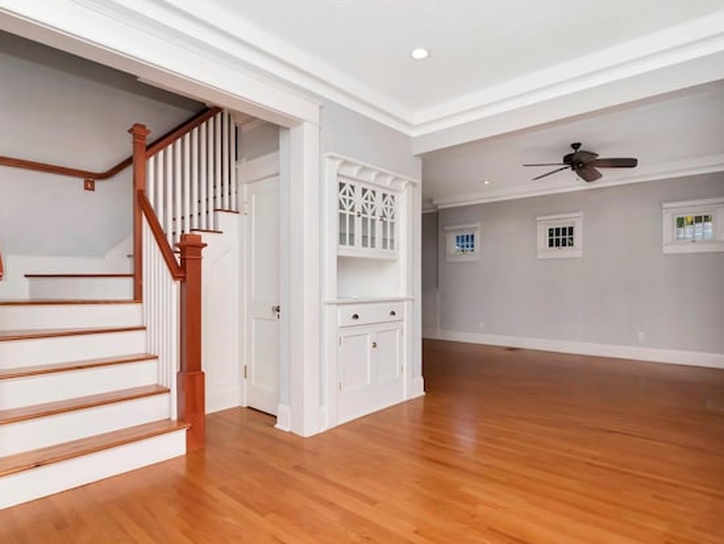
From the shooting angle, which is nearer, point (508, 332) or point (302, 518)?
point (302, 518)

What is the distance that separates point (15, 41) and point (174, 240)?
2175 mm

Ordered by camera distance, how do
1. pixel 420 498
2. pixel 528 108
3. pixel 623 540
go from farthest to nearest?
pixel 528 108
pixel 420 498
pixel 623 540

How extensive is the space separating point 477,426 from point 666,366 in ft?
12.7

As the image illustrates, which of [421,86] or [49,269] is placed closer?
[421,86]

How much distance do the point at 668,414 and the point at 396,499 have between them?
283 centimetres

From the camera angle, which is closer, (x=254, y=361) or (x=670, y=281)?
(x=254, y=361)

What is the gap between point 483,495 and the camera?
2.27 metres

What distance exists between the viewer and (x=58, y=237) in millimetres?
4255

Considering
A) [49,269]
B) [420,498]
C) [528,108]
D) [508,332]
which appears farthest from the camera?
[508,332]

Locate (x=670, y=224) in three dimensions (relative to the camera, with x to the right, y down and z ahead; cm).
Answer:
(435, -67, 588)

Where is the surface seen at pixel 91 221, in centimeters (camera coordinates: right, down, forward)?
(-271, -50, 445)

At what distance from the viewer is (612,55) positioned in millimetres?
2898

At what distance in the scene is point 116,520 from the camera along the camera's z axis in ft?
6.80

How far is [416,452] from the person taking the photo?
2877 millimetres

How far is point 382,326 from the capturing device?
3.90 meters

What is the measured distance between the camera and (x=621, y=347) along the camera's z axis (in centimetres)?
626

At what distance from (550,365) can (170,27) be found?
560 cm

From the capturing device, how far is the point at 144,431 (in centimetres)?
274

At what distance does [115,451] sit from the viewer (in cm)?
256

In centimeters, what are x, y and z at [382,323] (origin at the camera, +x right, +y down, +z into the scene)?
(19, 47, 390)

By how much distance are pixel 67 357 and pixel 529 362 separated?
211 inches

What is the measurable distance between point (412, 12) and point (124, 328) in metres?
2.89
